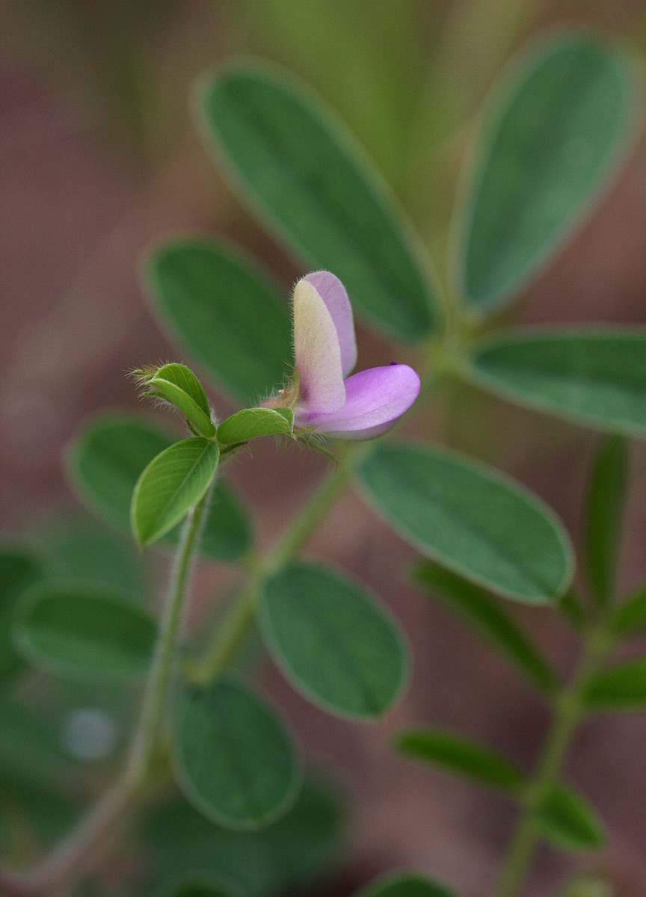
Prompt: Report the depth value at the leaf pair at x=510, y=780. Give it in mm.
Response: around 108mm

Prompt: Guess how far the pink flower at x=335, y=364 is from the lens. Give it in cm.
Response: around 8.1cm

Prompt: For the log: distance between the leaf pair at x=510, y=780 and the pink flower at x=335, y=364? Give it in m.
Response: around 0.042m

